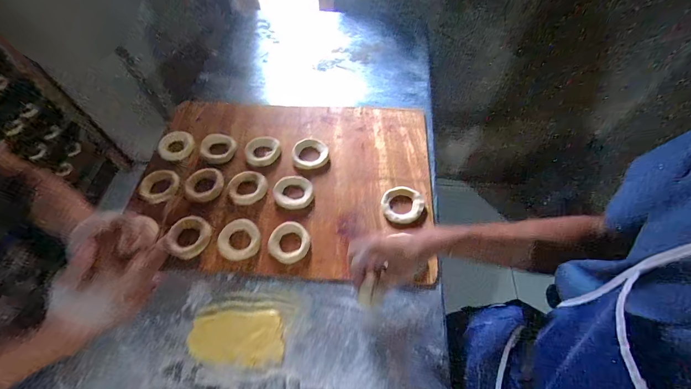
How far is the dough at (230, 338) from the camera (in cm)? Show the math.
Edges: (186, 338), (284, 338)
Actual size ~ 15.3 cm
Size in the image = 284 - 186 = 98 px
Focal length ~ 310 px
Distance from the camera = focal length * actual size / size in the image = 310 * 15.3 / 98 = 48.4 cm
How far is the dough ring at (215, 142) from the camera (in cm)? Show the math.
Edges: (199, 149), (236, 149)
Actual size ~ 8.3 cm
Size in the image = 236 - 199 = 37 px
Distance from the camera = focal length * actual size / size in the image = 310 * 8.3 / 37 = 69.5 cm
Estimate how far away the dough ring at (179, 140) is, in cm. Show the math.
Edges: (157, 145), (194, 145)
Actual size ~ 8.3 cm
Size in the image = 194 - 157 = 37 px
Distance from the camera = focal length * actual size / size in the image = 310 * 8.3 / 37 = 69.5 cm
